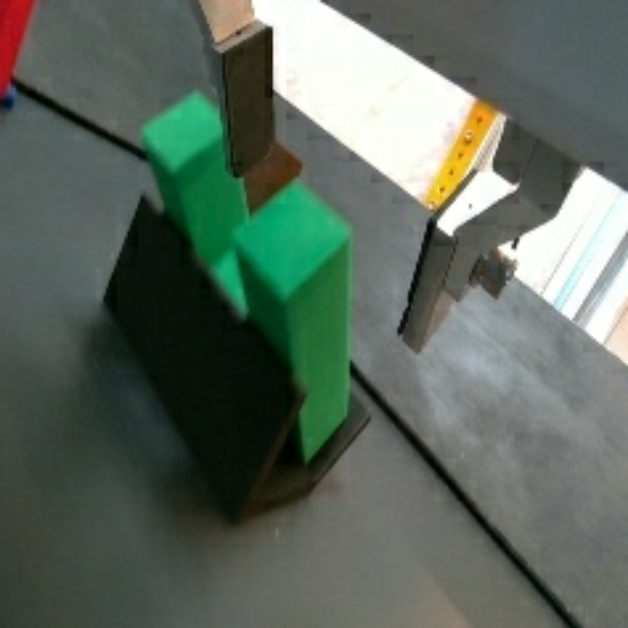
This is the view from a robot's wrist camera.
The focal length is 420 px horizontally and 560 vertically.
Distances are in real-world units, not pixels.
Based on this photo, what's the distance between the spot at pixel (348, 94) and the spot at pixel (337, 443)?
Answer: Around 52.2 centimeters.
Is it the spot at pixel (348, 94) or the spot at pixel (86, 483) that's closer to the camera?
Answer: The spot at pixel (86, 483).
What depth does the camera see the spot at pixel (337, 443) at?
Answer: Around 21.3 centimeters.
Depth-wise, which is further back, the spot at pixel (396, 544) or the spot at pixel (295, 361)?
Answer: The spot at pixel (396, 544).
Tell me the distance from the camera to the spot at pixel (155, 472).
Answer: Around 15.1 centimeters.
